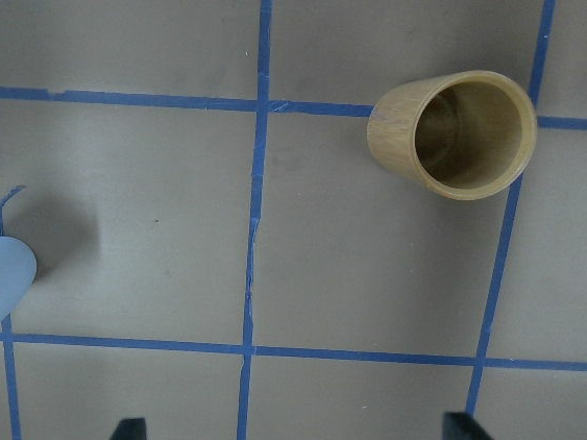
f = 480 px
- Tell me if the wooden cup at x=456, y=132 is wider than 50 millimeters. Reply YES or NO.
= YES.
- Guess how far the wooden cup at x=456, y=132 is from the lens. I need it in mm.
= 417
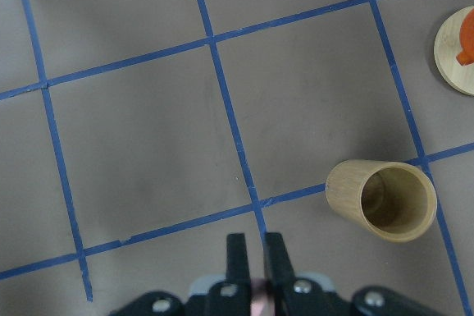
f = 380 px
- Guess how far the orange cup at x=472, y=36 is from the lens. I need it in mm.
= 397
